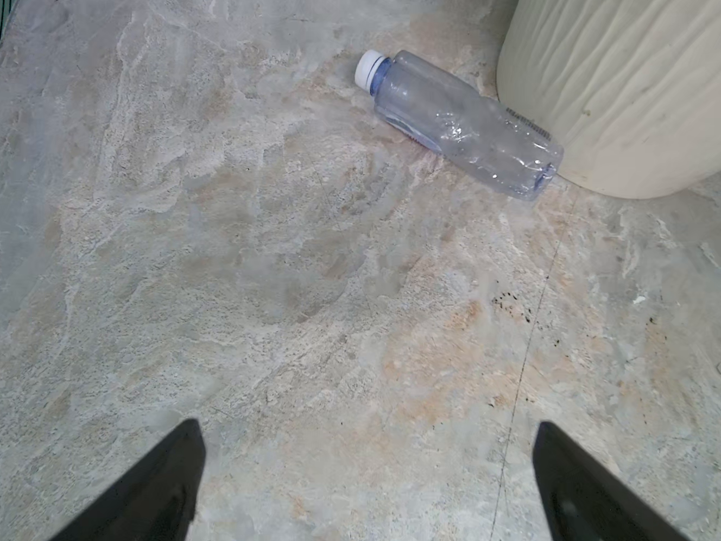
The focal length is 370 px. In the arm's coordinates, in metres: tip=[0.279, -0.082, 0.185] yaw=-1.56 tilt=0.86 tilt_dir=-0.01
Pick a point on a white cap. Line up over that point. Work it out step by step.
White cap: at (373, 58)
Where the gripper would land: (357, 409)
Offset right in the picture ≈ 0.012 m
Offset up in the picture ≈ 0.259 m
Picture right, in the arm's axes = (cos(yaw), sin(yaw)) = (cos(-1.56), sin(-1.56)) = (0.011, -1.000)
Picture up, in the arm's axes = (-sin(yaw), cos(yaw)) = (1.000, 0.011)
Move = offset right × picture right + offset up × picture up = 0.012 × (0.011, -1.000) + 0.259 × (1.000, 0.011) = (0.259, -0.009) m
Goal = tip + move = (0.279, -0.082) + (0.259, -0.009) = (0.538, -0.091) m
Length of the move = √(0.259² + (-0.009)²) = 0.259 m
Lined up before the move (within 0.02 m)? 0.259 ≥ 0.02, so no
